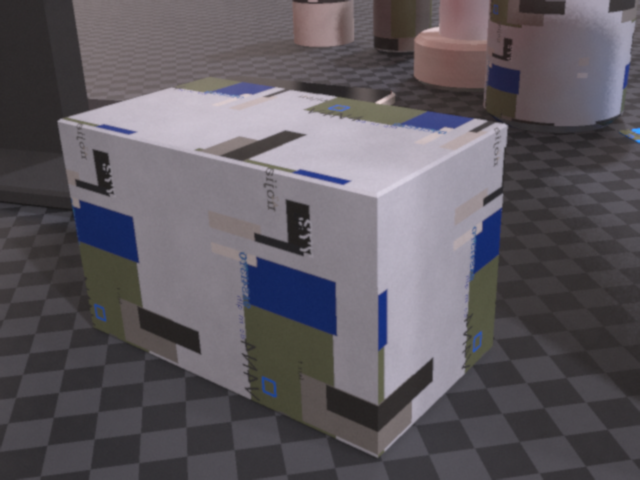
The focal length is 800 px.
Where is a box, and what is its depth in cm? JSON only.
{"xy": [293, 245], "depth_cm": 21.3}
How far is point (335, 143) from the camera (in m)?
0.227
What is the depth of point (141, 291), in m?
0.265
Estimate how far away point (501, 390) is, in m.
0.250
